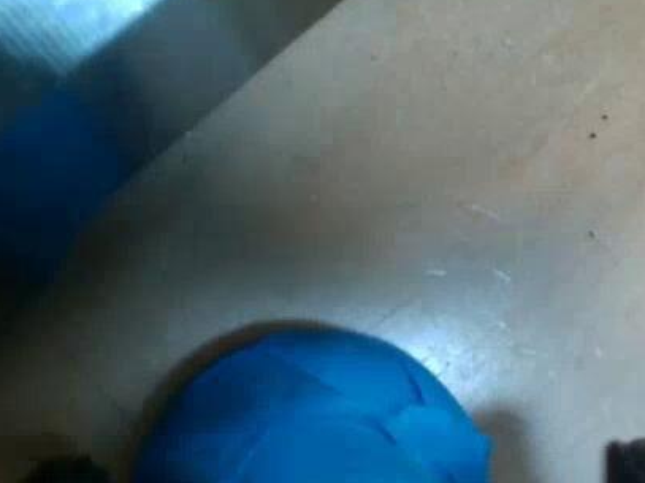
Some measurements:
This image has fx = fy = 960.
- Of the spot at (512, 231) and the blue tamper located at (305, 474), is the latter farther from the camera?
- No
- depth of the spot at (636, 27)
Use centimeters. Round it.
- About 15 cm.
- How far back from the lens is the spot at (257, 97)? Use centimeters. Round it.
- 14 cm.
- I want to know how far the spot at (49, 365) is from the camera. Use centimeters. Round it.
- 14 cm from the camera.
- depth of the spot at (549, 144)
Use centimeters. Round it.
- 15 cm or so.
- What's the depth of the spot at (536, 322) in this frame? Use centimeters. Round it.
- It's 15 cm away.
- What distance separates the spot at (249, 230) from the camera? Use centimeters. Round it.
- Somewhere near 14 cm.
